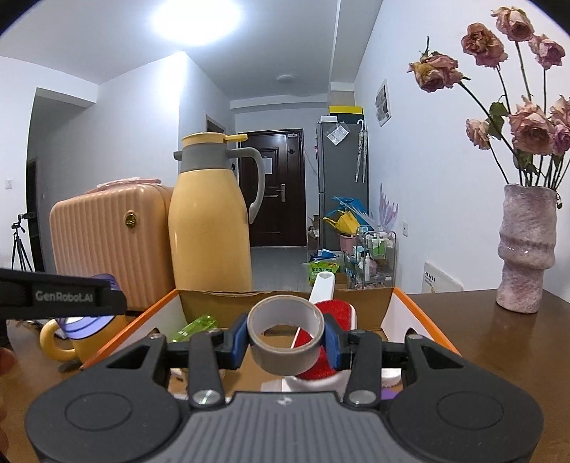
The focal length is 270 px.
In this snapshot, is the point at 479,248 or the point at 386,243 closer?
the point at 479,248

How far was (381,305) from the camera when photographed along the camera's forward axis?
364mm

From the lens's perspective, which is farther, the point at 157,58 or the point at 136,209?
the point at 157,58

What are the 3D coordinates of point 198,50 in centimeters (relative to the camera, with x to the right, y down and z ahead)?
(-101.5, -238.5, 224.6)

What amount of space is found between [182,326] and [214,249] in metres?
0.13

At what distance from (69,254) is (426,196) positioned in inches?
61.57

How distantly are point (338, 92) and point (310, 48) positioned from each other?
85.2cm

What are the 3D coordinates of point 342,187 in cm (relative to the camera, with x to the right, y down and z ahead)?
(62.2, -76.8, 283.3)

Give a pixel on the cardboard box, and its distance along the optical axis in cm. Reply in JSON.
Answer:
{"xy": [420, 313], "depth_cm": 26.7}

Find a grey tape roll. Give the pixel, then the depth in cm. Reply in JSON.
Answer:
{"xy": [285, 333], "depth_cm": 37.8}

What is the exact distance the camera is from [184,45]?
2.07m

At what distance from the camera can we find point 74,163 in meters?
2.55

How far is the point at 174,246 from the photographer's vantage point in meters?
0.41

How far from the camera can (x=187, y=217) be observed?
15.31 inches

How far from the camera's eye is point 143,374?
2.40 inches

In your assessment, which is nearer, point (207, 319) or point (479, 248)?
point (207, 319)

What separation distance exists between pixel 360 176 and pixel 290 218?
1.97 meters

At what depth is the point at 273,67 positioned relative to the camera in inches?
114.53

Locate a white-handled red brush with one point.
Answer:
[331, 310]

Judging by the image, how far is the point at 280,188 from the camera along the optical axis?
4504mm
